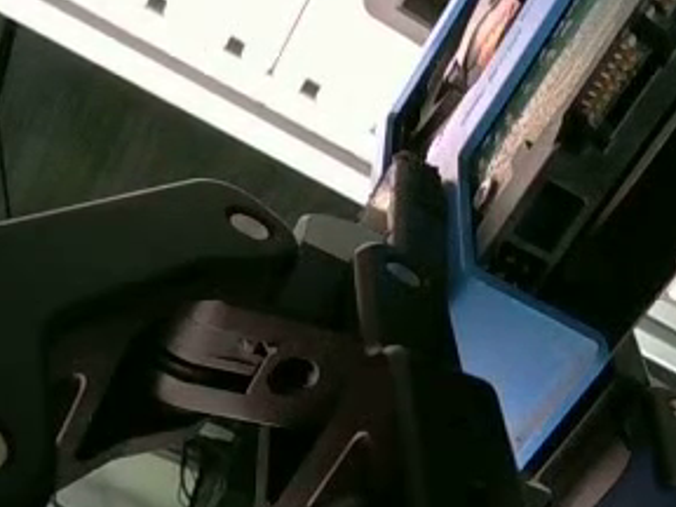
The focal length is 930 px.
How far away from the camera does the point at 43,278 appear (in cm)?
9.0

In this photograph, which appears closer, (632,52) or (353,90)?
(632,52)

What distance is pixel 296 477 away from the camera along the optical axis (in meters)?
0.104

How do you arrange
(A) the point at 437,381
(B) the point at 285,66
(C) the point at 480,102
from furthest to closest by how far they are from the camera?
(B) the point at 285,66 > (C) the point at 480,102 > (A) the point at 437,381

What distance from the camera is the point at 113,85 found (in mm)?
1300

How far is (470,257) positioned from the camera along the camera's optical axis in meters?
0.131

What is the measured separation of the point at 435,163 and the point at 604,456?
67 millimetres

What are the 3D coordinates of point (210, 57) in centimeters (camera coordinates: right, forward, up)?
(-5.9, 45.7, 9.2)

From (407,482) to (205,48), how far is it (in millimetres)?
399

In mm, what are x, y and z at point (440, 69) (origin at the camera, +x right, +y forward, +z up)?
(25, 227, 44)

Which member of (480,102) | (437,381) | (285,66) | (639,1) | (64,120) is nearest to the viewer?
(437,381)

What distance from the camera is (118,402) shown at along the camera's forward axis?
10.2 centimetres

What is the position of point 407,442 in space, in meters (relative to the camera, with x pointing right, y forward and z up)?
(0.006, 0.084, -0.017)

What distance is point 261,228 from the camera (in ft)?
0.368

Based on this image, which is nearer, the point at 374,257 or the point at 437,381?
the point at 437,381

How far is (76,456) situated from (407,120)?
0.482ft

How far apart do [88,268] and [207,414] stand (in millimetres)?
24

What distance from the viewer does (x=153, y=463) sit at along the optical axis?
1442 mm

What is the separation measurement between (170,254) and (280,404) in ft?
0.072

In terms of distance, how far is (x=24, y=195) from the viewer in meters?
1.384

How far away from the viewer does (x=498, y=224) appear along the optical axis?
12.9cm

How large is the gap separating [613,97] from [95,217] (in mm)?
65

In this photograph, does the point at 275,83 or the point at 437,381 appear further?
the point at 275,83
